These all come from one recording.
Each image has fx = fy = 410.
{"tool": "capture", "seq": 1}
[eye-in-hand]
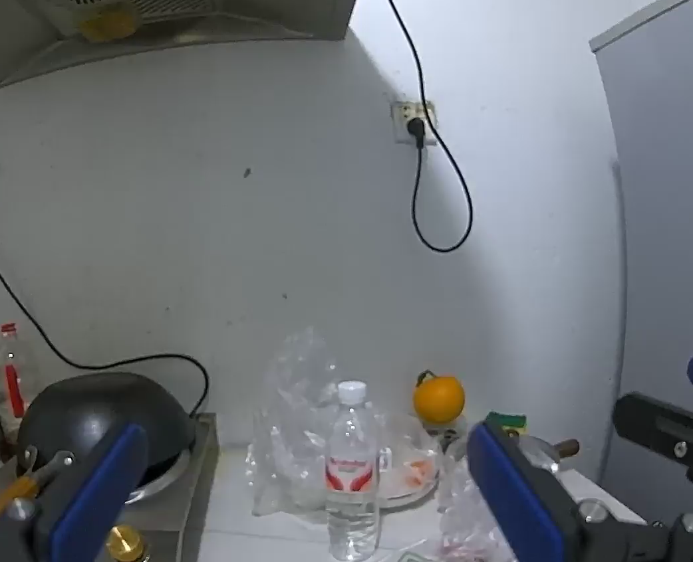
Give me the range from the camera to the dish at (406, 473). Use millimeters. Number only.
532
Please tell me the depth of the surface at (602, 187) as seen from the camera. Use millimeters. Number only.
865
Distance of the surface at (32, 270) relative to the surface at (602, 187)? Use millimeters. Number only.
1330
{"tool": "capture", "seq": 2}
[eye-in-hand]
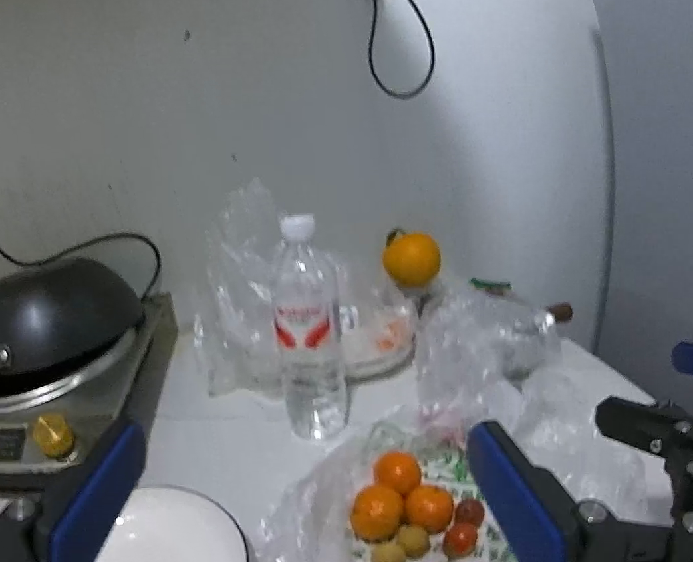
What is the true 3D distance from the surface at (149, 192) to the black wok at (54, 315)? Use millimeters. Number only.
303
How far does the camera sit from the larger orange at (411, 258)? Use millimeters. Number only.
647
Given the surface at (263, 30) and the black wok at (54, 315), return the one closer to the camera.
black wok at (54, 315)
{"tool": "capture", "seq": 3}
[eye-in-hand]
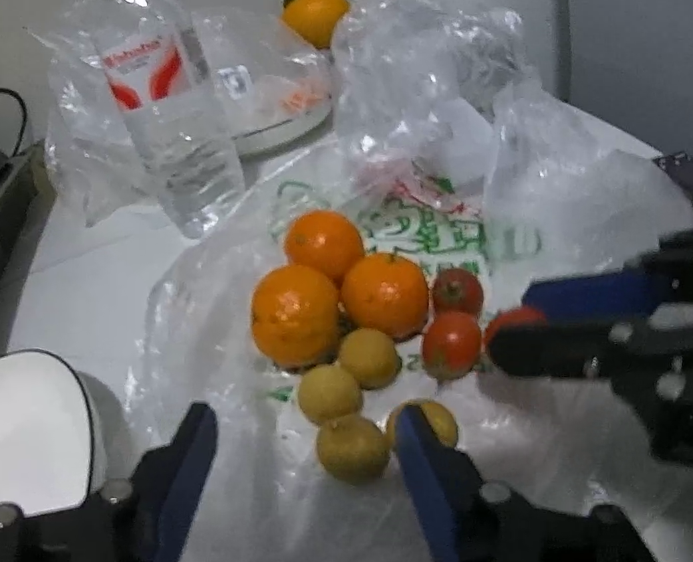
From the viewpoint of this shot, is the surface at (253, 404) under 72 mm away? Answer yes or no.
no
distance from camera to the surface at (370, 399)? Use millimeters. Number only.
171
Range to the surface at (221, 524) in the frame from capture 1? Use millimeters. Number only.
480
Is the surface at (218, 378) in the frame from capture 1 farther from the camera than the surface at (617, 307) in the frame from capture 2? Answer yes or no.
yes
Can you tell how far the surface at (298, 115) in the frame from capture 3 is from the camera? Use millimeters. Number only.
351
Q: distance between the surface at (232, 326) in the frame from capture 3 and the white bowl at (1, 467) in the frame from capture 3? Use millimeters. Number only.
164
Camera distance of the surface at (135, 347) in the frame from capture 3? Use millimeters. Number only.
217
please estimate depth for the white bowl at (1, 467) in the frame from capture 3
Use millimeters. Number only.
148
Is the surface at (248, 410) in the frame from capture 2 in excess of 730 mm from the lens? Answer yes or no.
no
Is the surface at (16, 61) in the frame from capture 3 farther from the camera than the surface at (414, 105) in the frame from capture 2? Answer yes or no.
no
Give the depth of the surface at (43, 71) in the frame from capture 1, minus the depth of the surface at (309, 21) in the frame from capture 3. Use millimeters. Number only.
195
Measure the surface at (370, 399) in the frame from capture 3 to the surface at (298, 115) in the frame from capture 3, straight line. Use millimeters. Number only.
277
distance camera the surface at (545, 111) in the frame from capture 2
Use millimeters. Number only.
748
